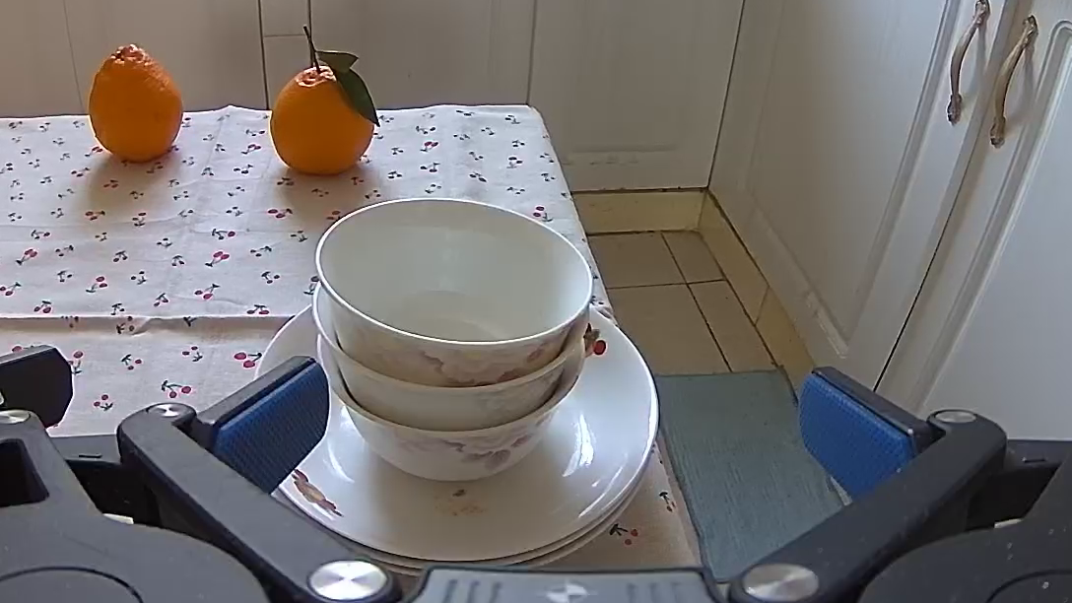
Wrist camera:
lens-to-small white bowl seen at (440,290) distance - 31 centimetres
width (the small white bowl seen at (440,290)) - 10 centimetres
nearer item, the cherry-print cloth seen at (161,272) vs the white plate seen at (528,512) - the white plate
